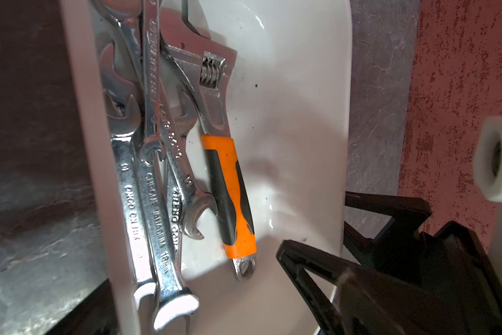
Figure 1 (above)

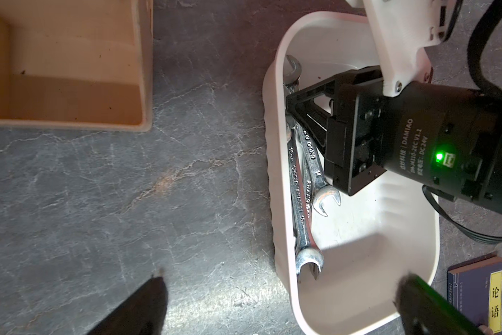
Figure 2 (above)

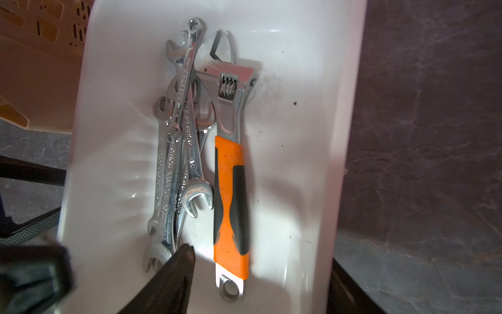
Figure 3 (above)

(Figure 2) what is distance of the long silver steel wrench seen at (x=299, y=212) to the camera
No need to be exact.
Depth: 24 centimetres.
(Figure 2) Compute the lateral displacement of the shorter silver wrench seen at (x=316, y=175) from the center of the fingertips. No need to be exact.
Maybe 4 centimetres right.
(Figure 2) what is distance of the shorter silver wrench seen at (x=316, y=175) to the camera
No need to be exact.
It's 25 centimetres away.
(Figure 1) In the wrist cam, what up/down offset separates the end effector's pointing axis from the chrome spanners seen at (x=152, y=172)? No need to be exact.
Approximately 2 centimetres up.
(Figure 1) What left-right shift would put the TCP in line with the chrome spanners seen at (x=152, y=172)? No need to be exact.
Estimate: 4 centimetres left.
